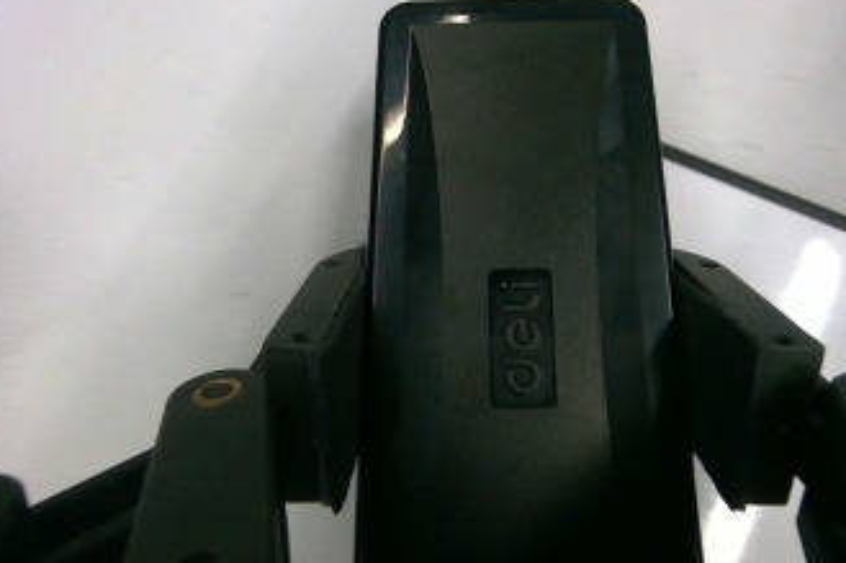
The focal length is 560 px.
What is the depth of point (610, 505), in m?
0.073
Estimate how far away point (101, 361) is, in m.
0.131
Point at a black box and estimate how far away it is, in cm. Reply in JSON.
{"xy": [518, 281], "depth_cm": 8.1}
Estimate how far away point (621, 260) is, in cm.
8.2
